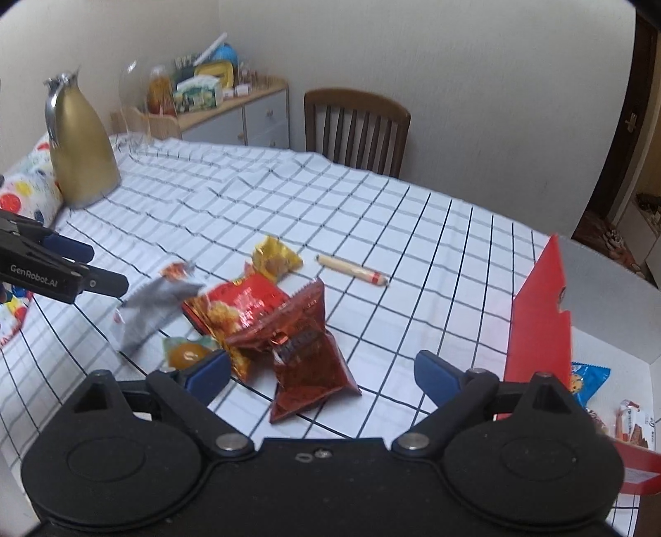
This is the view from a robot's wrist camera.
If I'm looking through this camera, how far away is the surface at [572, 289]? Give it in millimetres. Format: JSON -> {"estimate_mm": 273}
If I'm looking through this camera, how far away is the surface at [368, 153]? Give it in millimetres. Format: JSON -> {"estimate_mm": 1128}
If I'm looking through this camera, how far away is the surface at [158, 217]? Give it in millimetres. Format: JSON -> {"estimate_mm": 438}
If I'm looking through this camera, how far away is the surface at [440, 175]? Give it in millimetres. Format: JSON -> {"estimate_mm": 1106}
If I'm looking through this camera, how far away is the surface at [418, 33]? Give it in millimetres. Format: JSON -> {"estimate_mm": 766}
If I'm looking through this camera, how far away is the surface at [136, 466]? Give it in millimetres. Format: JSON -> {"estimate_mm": 43}
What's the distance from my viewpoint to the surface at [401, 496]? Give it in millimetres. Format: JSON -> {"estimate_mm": 43}
